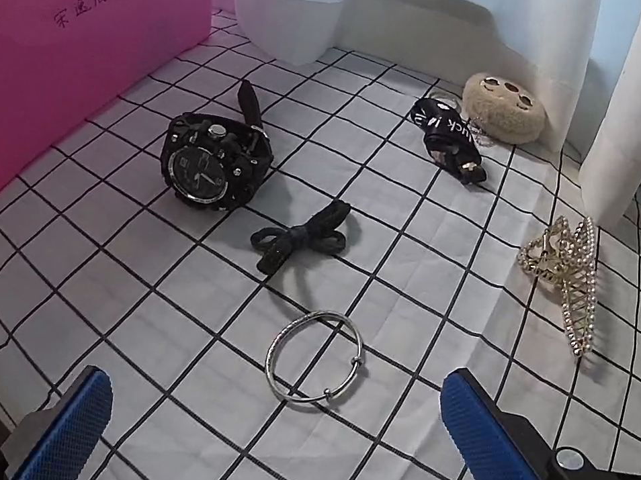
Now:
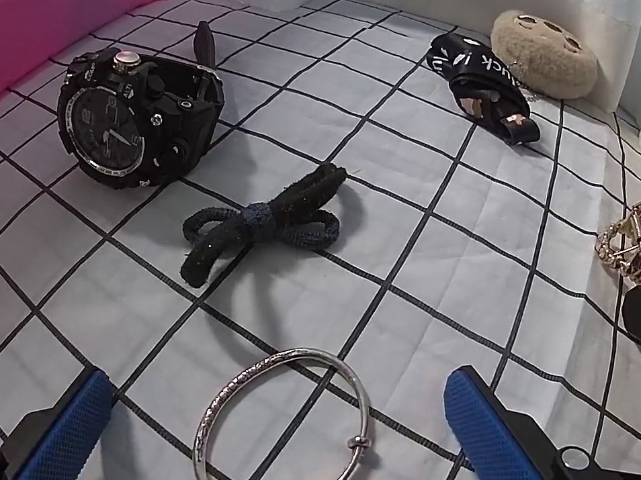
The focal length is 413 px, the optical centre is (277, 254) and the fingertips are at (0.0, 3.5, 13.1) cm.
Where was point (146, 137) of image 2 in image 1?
[230, 182]
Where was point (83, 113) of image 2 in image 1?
[181, 160]
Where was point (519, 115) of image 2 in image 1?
[472, 163]
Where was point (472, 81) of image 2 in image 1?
[439, 139]
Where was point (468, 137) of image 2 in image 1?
[434, 179]
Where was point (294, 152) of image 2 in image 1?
[317, 189]
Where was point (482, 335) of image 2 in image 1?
[431, 307]
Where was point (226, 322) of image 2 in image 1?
[279, 295]
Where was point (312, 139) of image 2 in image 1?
[328, 180]
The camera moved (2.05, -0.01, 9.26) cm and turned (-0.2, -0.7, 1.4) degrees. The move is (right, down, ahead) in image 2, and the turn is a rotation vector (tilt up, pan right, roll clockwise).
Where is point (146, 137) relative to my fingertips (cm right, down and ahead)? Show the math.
In image 1: (230, 182)
Lens distortion: too large to triangulate
Depth ~ 13.3 cm
Right of the camera ~ -4.5 cm
Down from the camera ~ -4.0 cm
Offset = (right, down, depth) - fingertips = (-4.5, -4.0, 13.3) - (0.0, 3.5, 13.1) = (-4.5, -7.5, 0.2) cm
If I closed now, would that point be between the fingertips? no
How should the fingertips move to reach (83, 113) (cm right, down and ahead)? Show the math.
In image 1: (181, 160)
Lens distortion: too large to triangulate
Depth ~ 13.9 cm
Right of the camera ~ -7.4 cm
Down from the camera ~ -5.4 cm
Offset = (right, down, depth) - fingertips = (-7.4, -5.4, 13.9) - (0.0, 3.5, 13.1) = (-7.4, -8.9, 0.8) cm
If I closed now, would that point be between the fingertips? no
